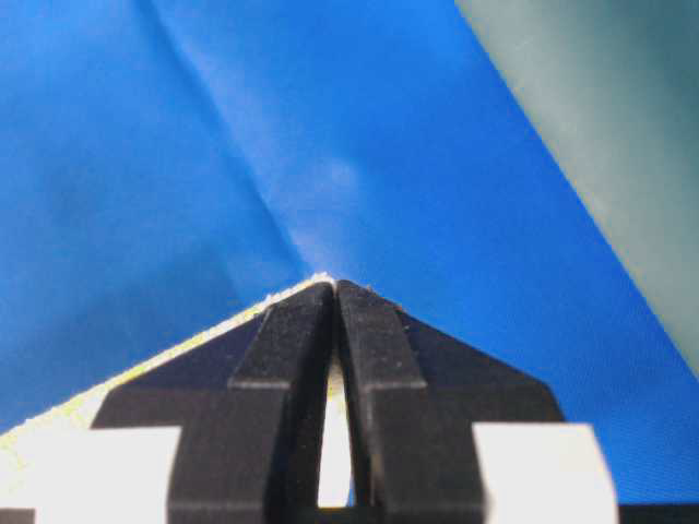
**How far from the camera would you say the spot at (x=440, y=285) is?**
Roughly 296 mm

**What depth does the camera see the spot at (x=259, y=468) at?**
Roughly 71 mm

**Report the depth value at the spot at (x=686, y=403).**
Roughly 281 mm

